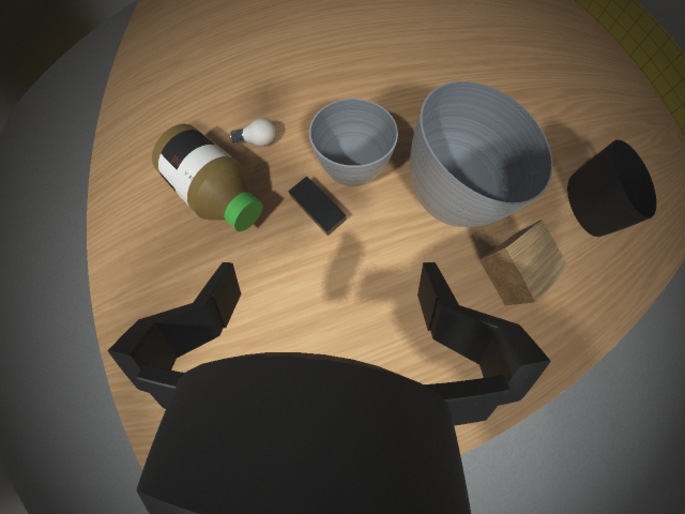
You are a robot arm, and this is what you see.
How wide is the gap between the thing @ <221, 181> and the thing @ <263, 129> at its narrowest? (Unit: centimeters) 1.6
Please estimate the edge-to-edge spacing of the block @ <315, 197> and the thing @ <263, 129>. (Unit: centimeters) 5.6
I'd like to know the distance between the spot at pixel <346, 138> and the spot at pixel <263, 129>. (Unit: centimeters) 7.8
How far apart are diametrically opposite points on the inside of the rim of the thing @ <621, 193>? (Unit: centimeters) 8.4
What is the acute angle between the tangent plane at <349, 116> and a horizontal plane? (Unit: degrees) 82
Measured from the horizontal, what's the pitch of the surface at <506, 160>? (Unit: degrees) 80
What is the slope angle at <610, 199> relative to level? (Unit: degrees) 89
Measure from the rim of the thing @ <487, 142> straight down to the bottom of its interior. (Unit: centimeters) 7.9
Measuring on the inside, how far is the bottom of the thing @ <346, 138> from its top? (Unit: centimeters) 4.5
